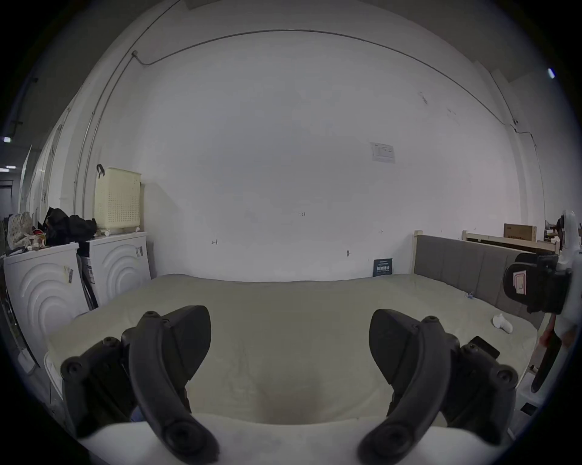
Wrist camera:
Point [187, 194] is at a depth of 115.3 centimeters.
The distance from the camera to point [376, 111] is 112.5 centimeters.
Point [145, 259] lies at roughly 101.8 centimeters from the camera.
